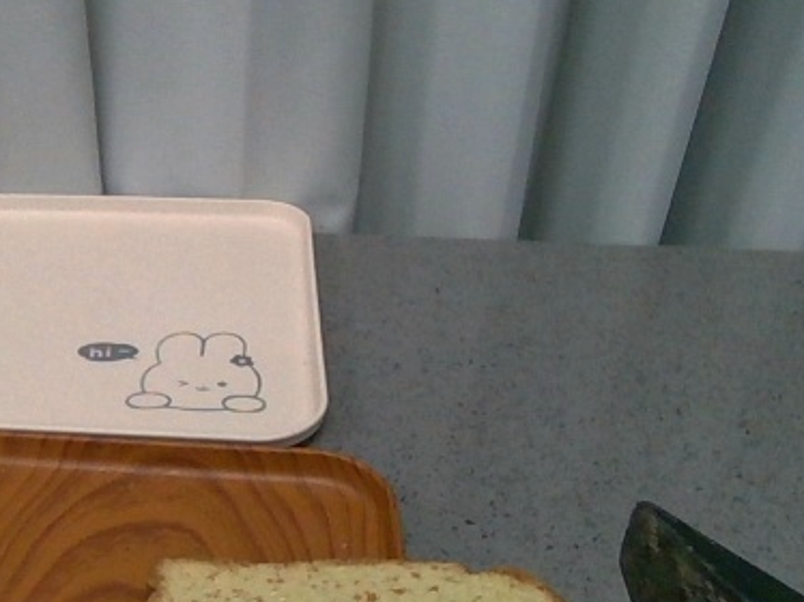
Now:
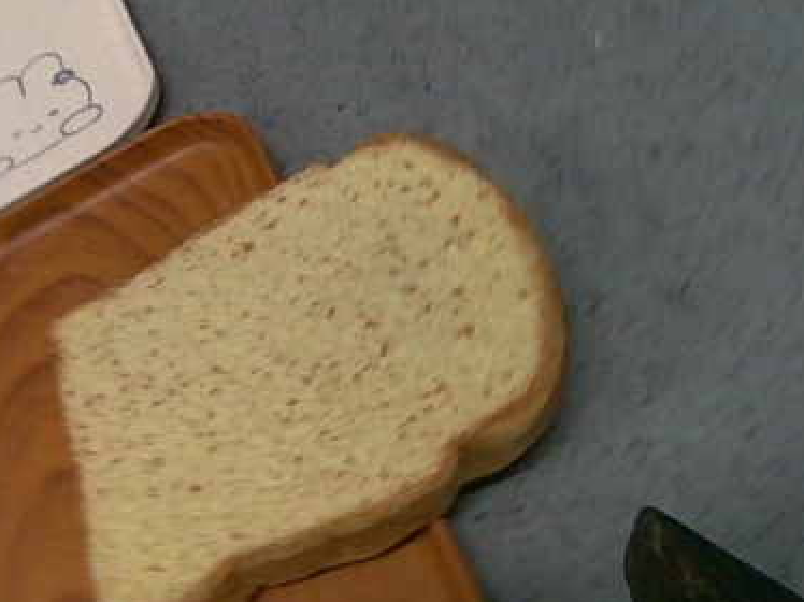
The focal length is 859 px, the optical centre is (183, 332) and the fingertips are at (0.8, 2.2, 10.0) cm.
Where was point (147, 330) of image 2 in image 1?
out of view
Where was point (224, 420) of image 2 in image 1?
out of view
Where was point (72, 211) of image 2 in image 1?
[206, 473]
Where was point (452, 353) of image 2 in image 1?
out of view
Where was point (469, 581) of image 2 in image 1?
out of view
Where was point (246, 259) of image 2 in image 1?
out of view
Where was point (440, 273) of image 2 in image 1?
out of view
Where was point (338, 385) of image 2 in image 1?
out of view
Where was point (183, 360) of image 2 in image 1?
out of view
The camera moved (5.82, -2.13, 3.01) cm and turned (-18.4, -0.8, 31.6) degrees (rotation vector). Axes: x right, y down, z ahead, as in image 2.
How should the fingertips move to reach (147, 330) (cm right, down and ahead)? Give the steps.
In image 1: out of view, so can't triangulate
Depth by eye: about 26.4 cm
Right of the camera = (x - centre x) * depth / focal length = (147 - 183) * 26.4 / 859 = -1.1 cm
Down from the camera = (y - centre y) * depth / focal length = (330 - 332) * 26.4 / 859 = -0.1 cm
From the fingertips = (right, down, depth) - fingertips = (-1.1, -0.1, 26.4) - (0.8, 2.2, 10.0) = (-1.9, -2.3, 16.4) cm
Would the fingertips close on that exact spot? no
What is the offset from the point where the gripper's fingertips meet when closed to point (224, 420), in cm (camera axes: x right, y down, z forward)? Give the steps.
In image 1: out of view, so can't triangulate
Depth by eye: about 23.1 cm
Right of the camera = (x - centre x) * depth / focal length = (224 - 183) * 23.1 / 859 = 1.1 cm
Down from the camera = (y - centre y) * depth / focal length = (420 - 332) * 23.1 / 859 = 2.4 cm
From the fingertips = (right, down, depth) - fingertips = (1.1, 2.4, 23.1) - (0.8, 2.2, 10.0) = (0.3, 0.2, 13.1) cm
Would the fingertips close on that exact spot? no
